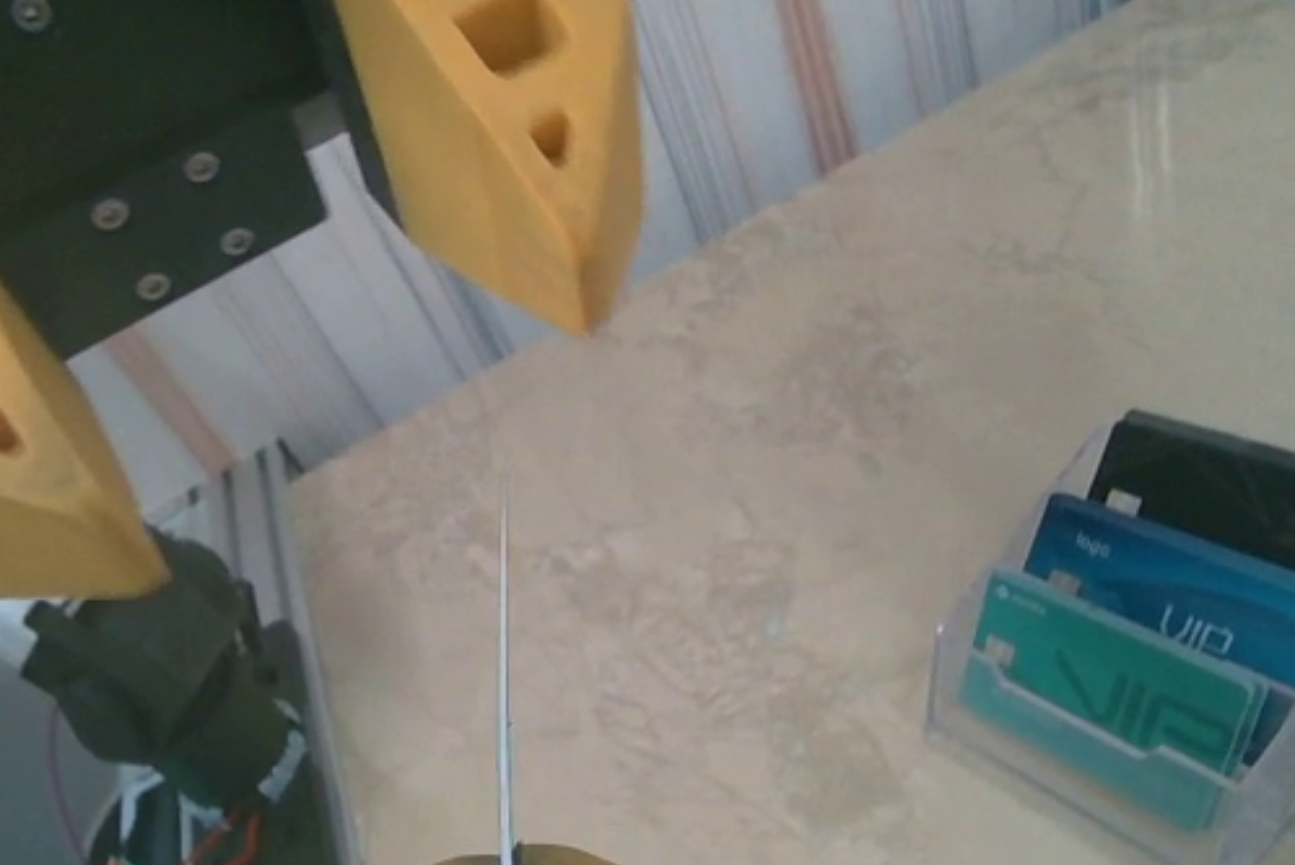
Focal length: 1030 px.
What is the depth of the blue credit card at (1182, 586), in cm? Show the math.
Real size ≈ 3.2 cm
Edges: (1165, 634), (1201, 539)
Size in pixels = sqrt((1201 - 1165)^2 + (634 - 539)^2) = 102 px
Distance = focal length * real size / size in pixels = 1030 * 3.2 / 102 = 32.3 cm
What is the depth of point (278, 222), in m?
0.172
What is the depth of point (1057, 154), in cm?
61.4
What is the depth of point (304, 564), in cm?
64.6
